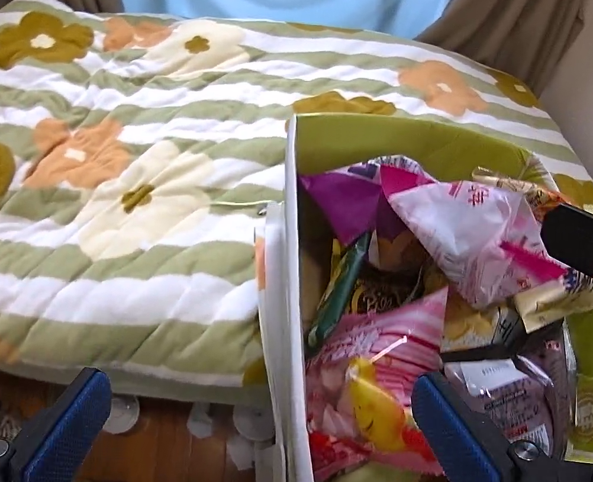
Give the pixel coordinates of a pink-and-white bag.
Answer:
[470,240]

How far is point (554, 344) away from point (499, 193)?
0.10 meters

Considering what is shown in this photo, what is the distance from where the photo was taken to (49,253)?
1.685 feet

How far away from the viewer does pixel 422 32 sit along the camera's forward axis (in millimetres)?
1187

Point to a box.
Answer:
[291, 275]

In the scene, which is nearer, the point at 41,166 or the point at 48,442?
the point at 48,442

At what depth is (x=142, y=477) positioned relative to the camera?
2.576 feet

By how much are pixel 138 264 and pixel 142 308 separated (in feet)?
0.26

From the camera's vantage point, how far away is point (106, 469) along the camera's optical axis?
77.0cm

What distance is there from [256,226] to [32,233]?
41.3cm

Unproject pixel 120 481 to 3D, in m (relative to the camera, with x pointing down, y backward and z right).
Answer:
(0.664, -0.762, -0.481)

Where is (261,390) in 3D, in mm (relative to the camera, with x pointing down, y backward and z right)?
(216, -494, -48)

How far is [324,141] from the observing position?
0.30 metres

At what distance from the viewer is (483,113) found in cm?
98.1

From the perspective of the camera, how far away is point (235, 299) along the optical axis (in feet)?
1.65

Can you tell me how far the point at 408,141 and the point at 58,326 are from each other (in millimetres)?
524

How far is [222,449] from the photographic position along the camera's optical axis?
880mm

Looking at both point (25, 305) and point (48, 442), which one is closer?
point (48, 442)

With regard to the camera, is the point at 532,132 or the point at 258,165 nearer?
the point at 258,165
